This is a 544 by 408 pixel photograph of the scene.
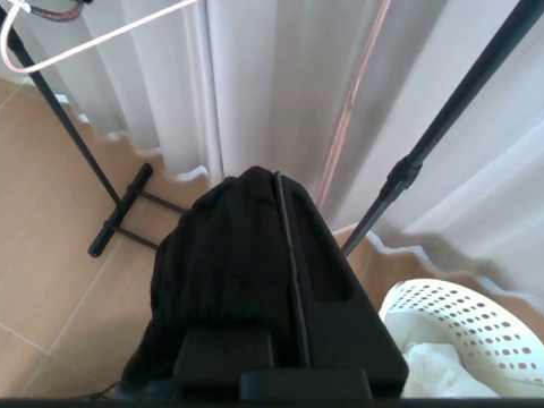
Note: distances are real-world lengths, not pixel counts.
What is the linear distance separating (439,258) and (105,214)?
118.1 centimetres

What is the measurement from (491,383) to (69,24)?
151.8cm

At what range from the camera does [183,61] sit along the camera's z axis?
0.939m

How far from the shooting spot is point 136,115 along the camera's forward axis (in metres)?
1.223

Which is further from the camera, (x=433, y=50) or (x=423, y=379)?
(x=423, y=379)

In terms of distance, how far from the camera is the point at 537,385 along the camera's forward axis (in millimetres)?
926

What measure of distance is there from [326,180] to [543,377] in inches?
27.96

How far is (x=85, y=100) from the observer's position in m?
1.277

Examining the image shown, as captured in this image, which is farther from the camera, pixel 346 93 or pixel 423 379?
pixel 423 379

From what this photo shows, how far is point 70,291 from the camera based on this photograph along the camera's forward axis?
1203 millimetres

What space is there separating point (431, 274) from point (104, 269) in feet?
3.730

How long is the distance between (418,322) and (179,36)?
1096mm

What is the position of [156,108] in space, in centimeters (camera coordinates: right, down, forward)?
(-33.8, -28.2, 105.8)

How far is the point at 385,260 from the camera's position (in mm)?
1340

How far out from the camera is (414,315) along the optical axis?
120.7cm

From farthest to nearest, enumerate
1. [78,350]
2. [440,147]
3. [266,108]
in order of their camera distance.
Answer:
[78,350] → [266,108] → [440,147]

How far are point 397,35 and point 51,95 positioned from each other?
726 mm

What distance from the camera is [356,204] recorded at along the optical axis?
3.694 ft

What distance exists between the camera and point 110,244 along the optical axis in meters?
1.286

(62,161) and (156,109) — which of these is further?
(62,161)

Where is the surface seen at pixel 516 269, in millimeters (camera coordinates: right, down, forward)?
(700, 188, 1119)

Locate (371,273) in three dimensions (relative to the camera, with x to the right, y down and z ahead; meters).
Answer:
(0.341, 0.242, 1.314)

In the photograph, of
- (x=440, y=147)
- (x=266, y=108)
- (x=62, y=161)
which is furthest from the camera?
(x=62, y=161)
